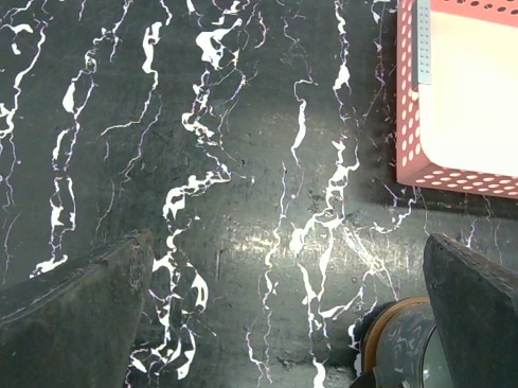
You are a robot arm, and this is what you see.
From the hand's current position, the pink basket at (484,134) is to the right.
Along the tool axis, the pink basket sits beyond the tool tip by ten inches.
